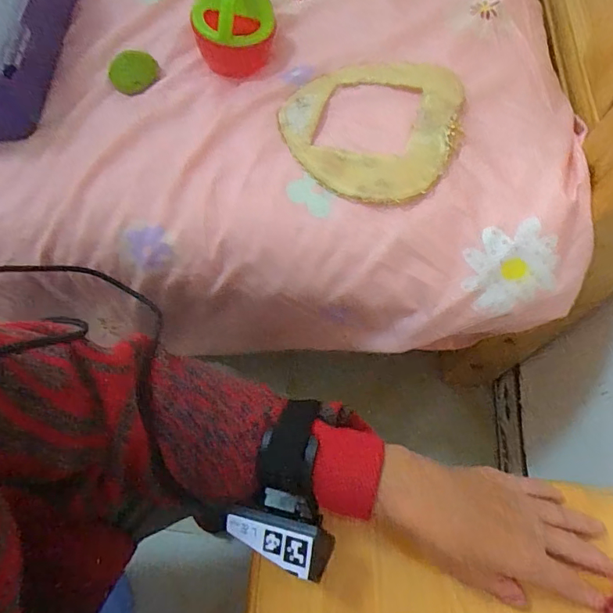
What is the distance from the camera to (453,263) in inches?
15.39

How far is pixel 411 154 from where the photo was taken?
1.308ft

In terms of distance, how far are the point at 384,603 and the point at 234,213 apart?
0.321 meters

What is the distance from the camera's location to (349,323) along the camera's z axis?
44.3 cm

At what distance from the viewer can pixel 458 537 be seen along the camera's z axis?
27.2 cm

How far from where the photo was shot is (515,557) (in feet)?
0.900

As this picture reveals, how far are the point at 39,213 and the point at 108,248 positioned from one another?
72 mm

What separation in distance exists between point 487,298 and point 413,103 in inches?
7.50

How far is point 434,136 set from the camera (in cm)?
40.1

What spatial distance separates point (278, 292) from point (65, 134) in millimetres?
242

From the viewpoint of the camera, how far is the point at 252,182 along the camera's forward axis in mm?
410

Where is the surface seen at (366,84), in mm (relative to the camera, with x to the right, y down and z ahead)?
(58, -216, 454)

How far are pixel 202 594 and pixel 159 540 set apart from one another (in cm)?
10.3

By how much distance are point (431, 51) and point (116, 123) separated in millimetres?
323

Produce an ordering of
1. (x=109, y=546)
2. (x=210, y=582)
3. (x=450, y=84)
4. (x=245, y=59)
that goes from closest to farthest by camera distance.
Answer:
(x=109, y=546), (x=450, y=84), (x=245, y=59), (x=210, y=582)

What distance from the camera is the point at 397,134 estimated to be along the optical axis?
0.411 m

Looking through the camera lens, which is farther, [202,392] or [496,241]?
[496,241]

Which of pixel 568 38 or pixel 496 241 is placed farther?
pixel 568 38

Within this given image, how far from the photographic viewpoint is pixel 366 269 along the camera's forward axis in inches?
15.68

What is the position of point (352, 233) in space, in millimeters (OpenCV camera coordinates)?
(39, -62, 394)

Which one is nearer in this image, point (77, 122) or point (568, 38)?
point (77, 122)

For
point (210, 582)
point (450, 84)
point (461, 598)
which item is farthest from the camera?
point (210, 582)

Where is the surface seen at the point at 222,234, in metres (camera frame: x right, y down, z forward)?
(-0.074, -0.063, 0.408)
